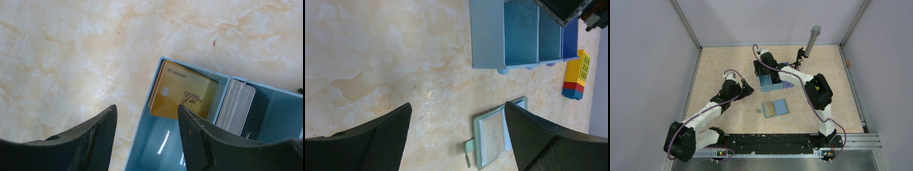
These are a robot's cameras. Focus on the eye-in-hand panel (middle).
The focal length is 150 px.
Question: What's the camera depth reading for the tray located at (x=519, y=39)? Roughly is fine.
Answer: About 25 centimetres.

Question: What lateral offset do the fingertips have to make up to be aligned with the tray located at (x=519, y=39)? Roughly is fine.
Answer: About 10 centimetres right.

